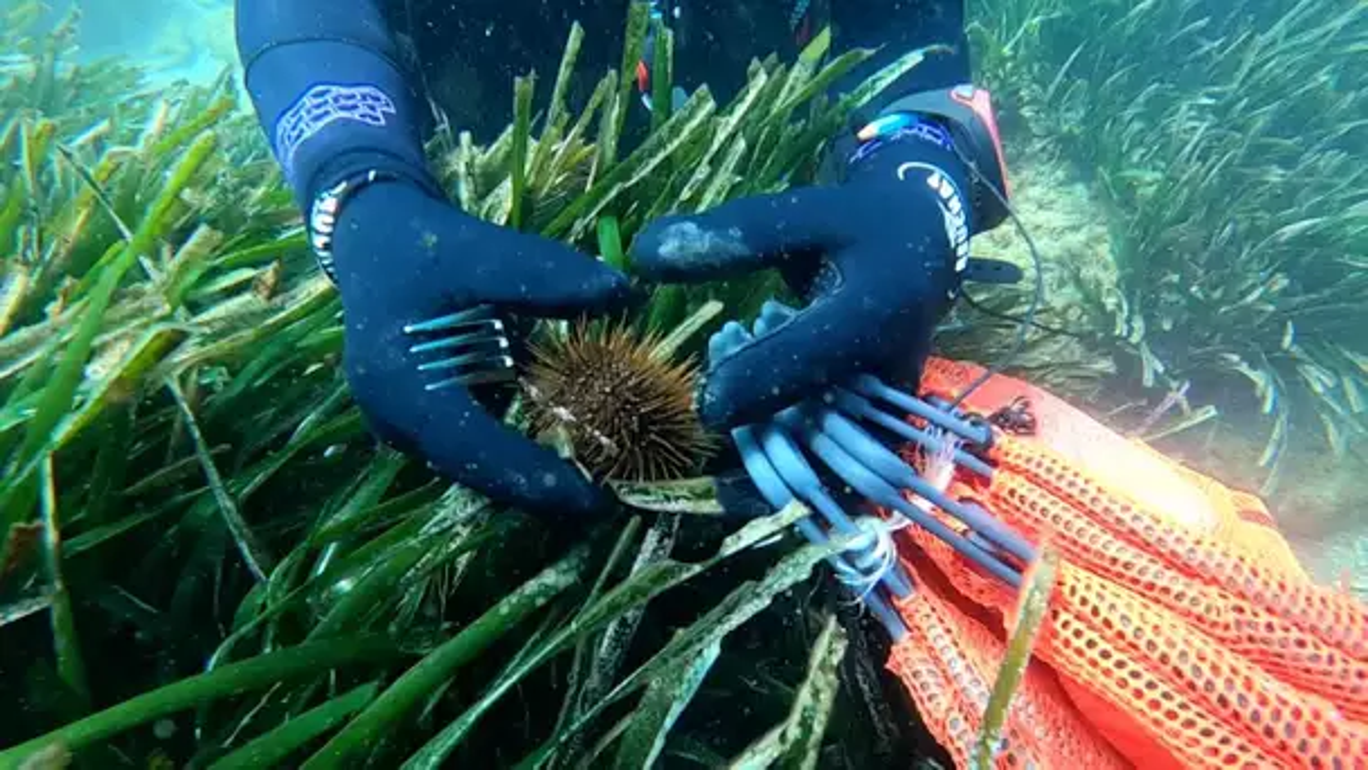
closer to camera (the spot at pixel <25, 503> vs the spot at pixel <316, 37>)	the spot at pixel <25, 503>
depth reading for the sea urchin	0.416 m
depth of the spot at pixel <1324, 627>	0.352 m
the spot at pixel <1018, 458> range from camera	0.401 m
